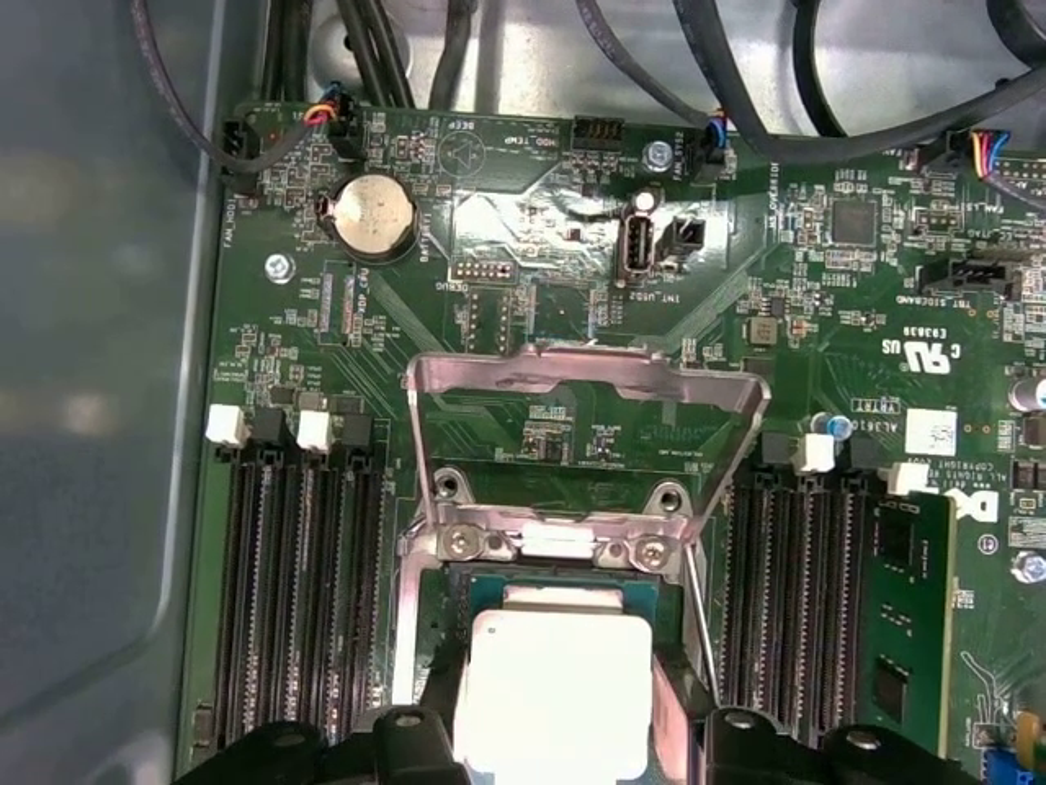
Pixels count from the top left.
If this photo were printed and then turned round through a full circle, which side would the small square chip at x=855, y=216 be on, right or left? right
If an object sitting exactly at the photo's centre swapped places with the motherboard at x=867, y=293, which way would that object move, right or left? right
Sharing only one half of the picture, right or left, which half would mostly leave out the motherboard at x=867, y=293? left
